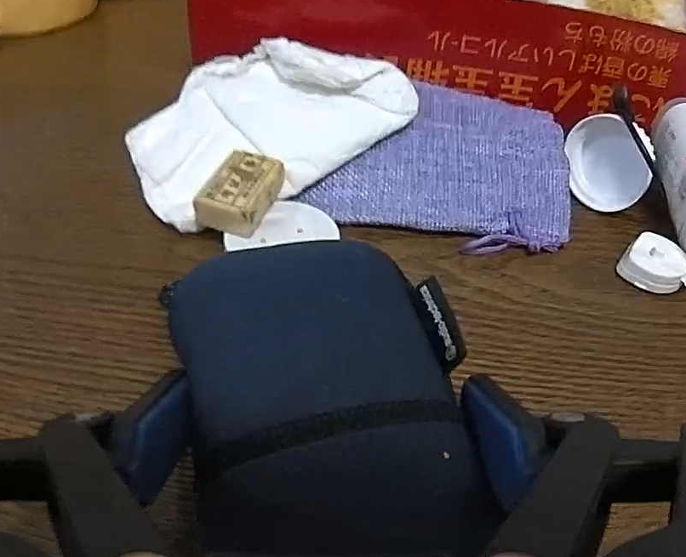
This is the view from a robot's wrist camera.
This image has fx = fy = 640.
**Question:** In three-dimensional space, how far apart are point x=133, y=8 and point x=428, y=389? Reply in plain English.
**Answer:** Around 0.416 m.

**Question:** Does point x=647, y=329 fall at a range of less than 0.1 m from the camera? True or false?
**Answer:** False.

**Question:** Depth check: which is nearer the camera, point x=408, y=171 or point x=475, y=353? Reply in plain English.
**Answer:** The closer one is point x=475, y=353.

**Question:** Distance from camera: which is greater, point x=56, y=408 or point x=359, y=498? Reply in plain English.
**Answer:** Point x=56, y=408 is the more distant one.

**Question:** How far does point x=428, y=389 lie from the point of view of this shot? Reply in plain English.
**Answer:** Close to 0.140 m.

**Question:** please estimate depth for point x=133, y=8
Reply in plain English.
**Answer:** Roughly 0.436 m.

